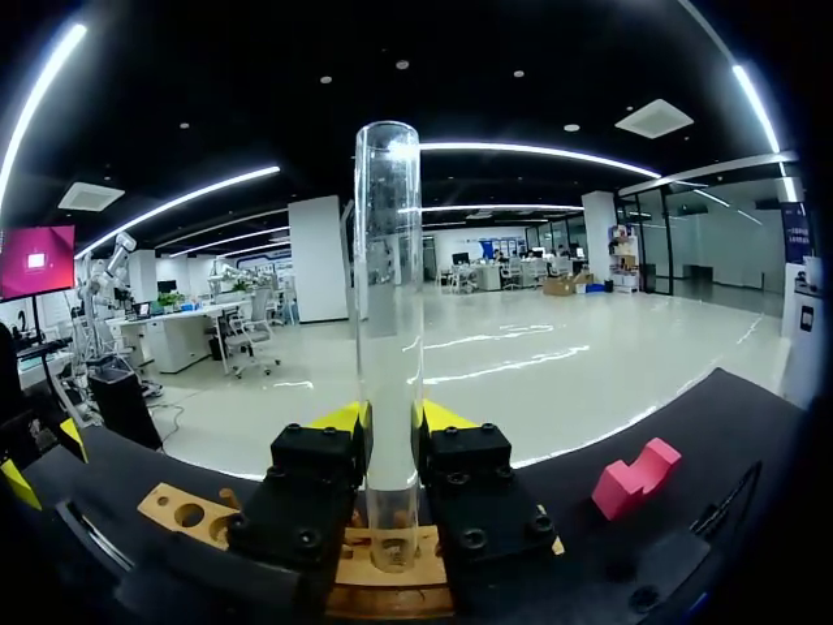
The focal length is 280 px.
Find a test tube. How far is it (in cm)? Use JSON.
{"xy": [388, 218], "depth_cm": 8.6}
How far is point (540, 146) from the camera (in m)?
3.215
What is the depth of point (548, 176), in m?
4.468
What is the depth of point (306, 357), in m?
3.077
